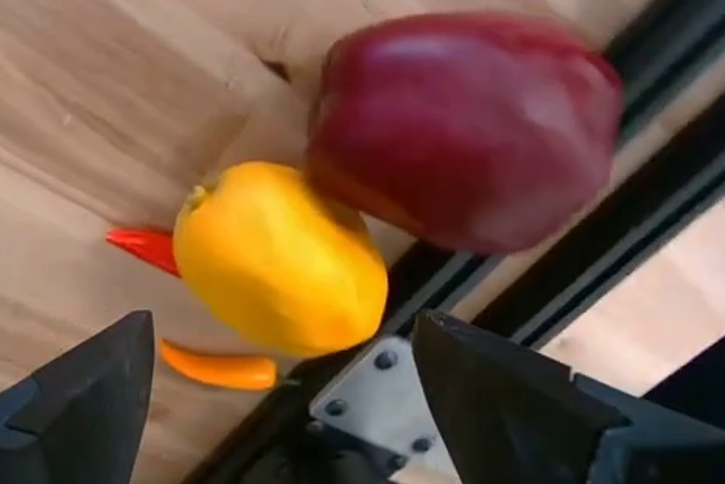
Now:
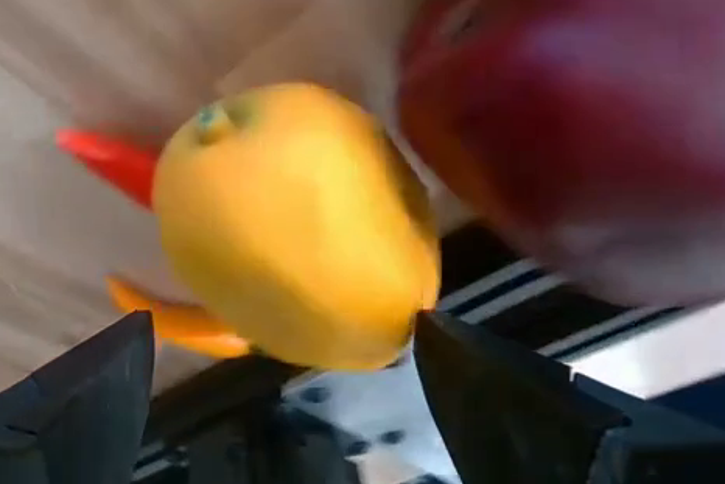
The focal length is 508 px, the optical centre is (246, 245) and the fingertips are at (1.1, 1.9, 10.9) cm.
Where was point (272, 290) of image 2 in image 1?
[261, 298]
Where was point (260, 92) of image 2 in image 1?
[223, 171]
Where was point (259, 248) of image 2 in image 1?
[239, 267]
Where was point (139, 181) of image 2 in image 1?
[165, 255]
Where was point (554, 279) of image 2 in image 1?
[498, 265]
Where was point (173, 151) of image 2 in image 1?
[181, 223]
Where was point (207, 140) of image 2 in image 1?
[195, 206]
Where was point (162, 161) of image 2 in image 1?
[174, 232]
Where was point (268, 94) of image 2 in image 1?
[227, 171]
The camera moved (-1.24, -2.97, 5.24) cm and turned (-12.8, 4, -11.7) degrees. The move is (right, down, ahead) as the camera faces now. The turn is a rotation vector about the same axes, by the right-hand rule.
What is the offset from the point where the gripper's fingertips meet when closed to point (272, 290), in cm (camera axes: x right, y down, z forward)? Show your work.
Same point in image 1: (261, 298)
Lens distortion: small
Without the rotation = (261, 298) rotated by (12.8, -4, 11.7) degrees = (226, 183)
Parallax in y = 183 - 290 = -107 px
Pixels from centre = 183 - 245 = -62 px
Depth = (focal length · move down - pixels from centre · move ahead) / parallax = (508 · (-2.97) - (-62) · 5.24) / (-107) = (-1508.76 - (-324.88)) / (-107) = -1183.88 / (-107) = 11.1 cm
Right of the camera = (x - centre x) · depth / focal length = (272 - 246) · 11.1 / 508 = 0.6 cm
Down from the camera = (y - centre y) · depth / focal length = (290 - 245) · 11.1 / 508 = 1.0 cm
From the fingertips = (right, down, depth) - fingertips = (0.6, 1.0, 11.1) - (1.1, 1.9, 10.9) = (-0.5, -0.9, 0.2) cm
Between the fingers? yes
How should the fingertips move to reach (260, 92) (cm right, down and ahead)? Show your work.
Same point in image 1: (223, 171)
Lens distortion: small
Without the rotation = (223, 171) rotated by (12.8, -4, 11.7) degrees = (214, 42)
Parallax in y = 42 - 92 = -50 px
Pixels from centre = 42 - 245 = -203 px
Depth = (focal length · move down - pixels from centre · move ahead) / parallax = (508 · (-2.97) - (-203) · 5.24) / (-50) = (-1508.76 - (-1063.72)) / (-50) = -445.04 / (-50) = 8.9 cm
Right of the camera = (x - centre x) · depth / focal length = (260 - 246) · 8.9 / 508 = 0.2 cm
Down from the camera = (y - centre y) · depth / focal length = (92 - 245) · 8.9 / 508 = -2.7 cm
From the fingertips = (right, down, depth) - fingertips = (0.2, -2.7, 8.9) - (1.1, 1.9, 10.9) = (-0.9, -4.6, -2.0) cm
Between the fingers? no
